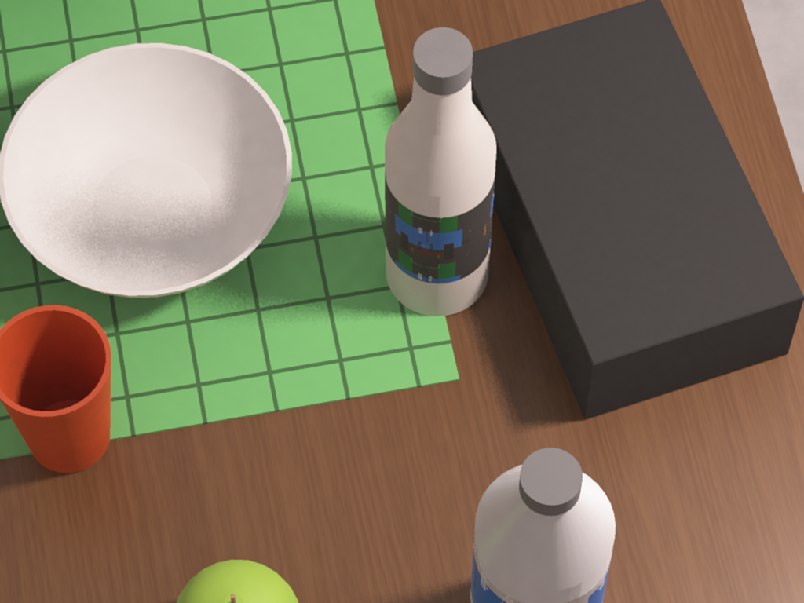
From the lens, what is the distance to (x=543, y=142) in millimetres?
1477

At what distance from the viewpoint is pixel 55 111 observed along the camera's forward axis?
5.011ft

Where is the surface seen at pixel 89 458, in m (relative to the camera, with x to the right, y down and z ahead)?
(-0.174, 0.087, 1.447)

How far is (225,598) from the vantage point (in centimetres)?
135.6

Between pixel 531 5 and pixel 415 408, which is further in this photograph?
pixel 531 5

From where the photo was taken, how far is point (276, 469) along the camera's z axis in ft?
4.79

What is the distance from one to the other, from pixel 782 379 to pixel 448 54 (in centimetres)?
31.1

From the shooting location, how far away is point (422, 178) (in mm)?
1375

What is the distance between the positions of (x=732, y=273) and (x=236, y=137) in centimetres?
30.8

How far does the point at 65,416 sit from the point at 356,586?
0.19 m

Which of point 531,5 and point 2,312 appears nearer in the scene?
point 2,312

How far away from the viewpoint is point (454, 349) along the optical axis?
1495 mm

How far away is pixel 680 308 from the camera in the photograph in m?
1.43

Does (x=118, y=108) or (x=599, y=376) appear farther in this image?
(x=118, y=108)

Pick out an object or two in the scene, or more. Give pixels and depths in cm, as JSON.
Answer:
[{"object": "cup", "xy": [56, 378], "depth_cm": 145.4}, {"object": "bowl", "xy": [144, 169], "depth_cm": 154.4}]

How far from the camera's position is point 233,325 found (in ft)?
4.92

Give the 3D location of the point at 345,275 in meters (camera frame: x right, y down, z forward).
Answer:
(-0.033, -0.015, 1.515)

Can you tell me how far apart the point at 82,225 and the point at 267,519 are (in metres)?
0.21
